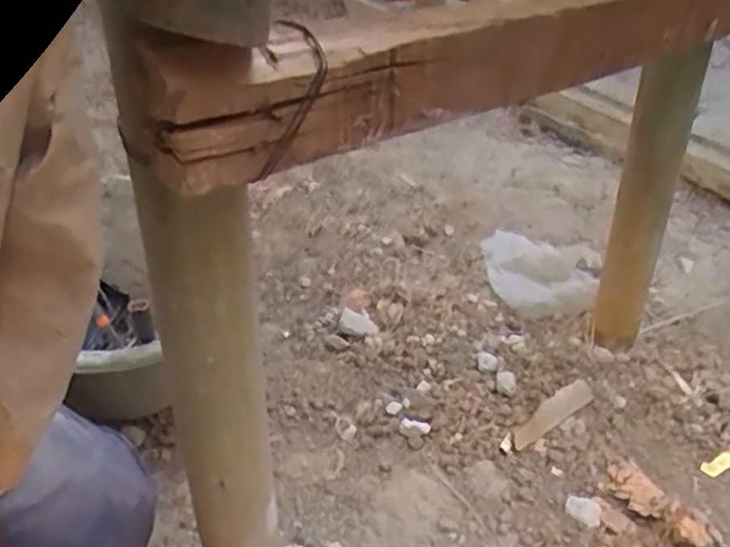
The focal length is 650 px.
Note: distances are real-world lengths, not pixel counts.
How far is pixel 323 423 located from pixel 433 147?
2.114 ft

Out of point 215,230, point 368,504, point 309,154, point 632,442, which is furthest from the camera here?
point 632,442

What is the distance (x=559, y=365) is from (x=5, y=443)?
62.3 centimetres

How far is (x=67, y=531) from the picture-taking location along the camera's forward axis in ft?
1.369

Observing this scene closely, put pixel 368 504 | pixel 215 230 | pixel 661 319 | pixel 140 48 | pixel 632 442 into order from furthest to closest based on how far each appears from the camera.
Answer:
pixel 661 319
pixel 632 442
pixel 368 504
pixel 215 230
pixel 140 48

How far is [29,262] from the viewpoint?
247mm

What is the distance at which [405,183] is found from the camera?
1.087m

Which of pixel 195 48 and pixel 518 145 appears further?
pixel 518 145

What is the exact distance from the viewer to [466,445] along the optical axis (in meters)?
0.666

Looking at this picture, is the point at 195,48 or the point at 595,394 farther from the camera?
the point at 595,394

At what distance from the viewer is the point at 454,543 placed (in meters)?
0.583

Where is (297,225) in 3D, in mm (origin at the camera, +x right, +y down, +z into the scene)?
(-102, -73, 988)

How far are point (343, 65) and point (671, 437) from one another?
0.593m

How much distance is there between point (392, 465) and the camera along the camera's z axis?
64.4 cm

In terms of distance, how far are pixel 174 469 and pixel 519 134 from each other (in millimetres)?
929

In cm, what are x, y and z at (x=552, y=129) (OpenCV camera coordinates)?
(36.0, -27.6, 123.8)

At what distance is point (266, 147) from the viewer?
28.3 cm

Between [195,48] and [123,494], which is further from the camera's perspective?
[123,494]

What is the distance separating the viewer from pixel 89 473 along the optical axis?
0.444 m

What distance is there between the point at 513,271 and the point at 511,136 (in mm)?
500

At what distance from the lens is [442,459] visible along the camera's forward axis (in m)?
0.654

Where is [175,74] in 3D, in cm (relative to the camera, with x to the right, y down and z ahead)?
(-7.1, -7.5, 24.8)

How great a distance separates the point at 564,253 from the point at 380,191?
303 millimetres
